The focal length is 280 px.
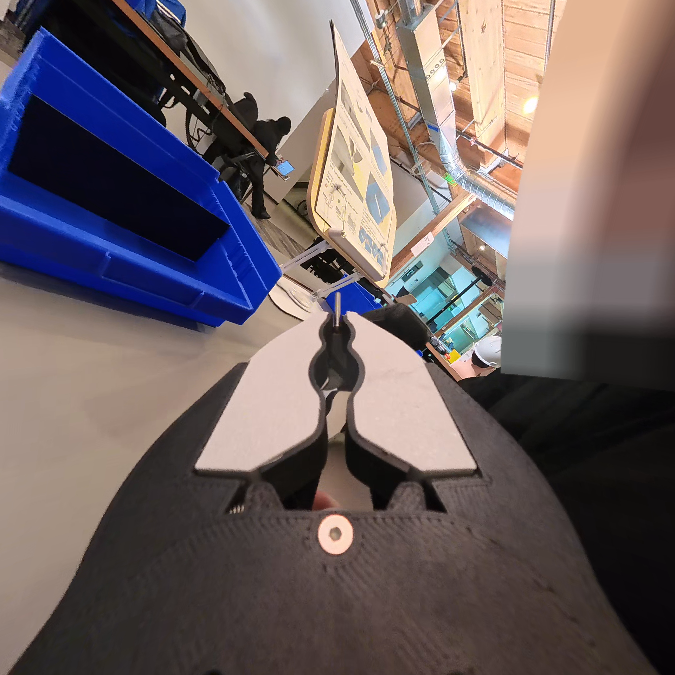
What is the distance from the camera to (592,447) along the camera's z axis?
26.8cm

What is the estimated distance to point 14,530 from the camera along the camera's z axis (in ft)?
0.40

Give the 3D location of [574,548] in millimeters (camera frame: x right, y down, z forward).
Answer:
(43, 38, 51)

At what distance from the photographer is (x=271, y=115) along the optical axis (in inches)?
159.65

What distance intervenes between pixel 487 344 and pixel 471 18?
128.86 inches

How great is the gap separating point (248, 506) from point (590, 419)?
354mm

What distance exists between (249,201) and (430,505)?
5.63 meters

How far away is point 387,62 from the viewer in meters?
4.27

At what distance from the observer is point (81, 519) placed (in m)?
0.14

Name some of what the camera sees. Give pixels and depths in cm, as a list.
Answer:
- blue bin (120, 219): 32.4 cm
- grey table (73, 383): 17.7 cm

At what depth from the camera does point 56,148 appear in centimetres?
26.0

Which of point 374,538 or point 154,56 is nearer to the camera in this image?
point 374,538

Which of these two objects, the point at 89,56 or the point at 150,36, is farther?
the point at 89,56

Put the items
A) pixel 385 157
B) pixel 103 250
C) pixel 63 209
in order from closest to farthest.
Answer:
1. pixel 103 250
2. pixel 63 209
3. pixel 385 157

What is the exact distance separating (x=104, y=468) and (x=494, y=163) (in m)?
5.49

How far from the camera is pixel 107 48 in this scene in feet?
4.77

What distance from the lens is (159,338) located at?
257mm

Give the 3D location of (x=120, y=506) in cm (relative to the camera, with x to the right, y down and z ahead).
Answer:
(-4.3, 3.4, 5.6)
